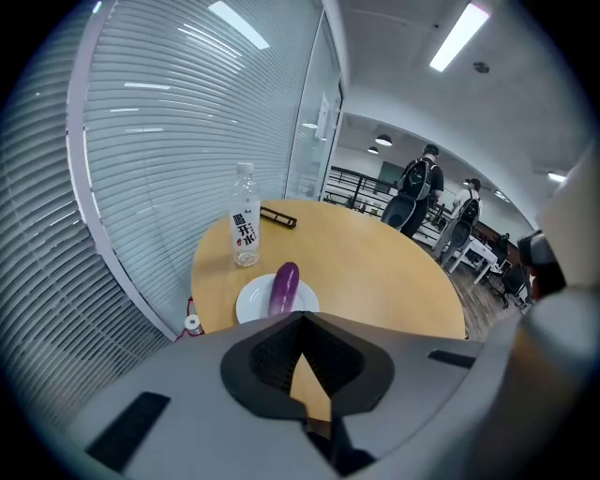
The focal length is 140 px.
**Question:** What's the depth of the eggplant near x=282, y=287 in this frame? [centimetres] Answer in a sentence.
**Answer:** It's 24.7 centimeters away.

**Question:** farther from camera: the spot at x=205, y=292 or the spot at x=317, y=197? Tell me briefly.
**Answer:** Looks like the spot at x=317, y=197.

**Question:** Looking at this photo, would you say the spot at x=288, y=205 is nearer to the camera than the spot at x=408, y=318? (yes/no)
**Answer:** No.

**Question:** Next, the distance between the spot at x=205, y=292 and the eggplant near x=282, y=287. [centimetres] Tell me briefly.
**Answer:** About 16.2 centimeters apart.

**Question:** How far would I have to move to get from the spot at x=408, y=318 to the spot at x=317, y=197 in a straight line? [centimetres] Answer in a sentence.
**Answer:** It comes to 277.6 centimeters.

